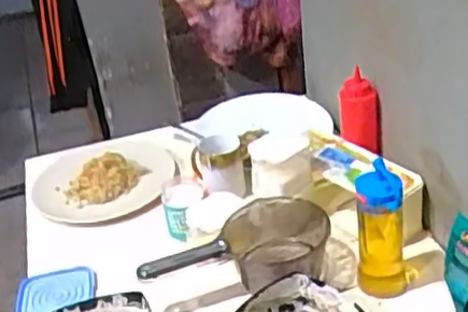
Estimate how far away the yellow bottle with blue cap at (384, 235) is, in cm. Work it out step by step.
Opposite edges: (379, 157), (383, 297)
Real span: about 19.0 cm
Span in the image = sqrt((383 - 379)^2 + (297 - 157)^2) = 140 px
Focal length: about 670 px
Depth = focal length * real span / span in the image = 670 * 19.0 / 140 = 90.9 cm
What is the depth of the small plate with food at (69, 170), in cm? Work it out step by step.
Opposite edges: (31, 198), (175, 167)
Real span: about 26.6 cm
Span in the image = sqrt((175 - 31)^2 + (198 - 167)^2) = 147 px
Depth = focal length * real span / span in the image = 670 * 26.6 / 147 = 121.2 cm
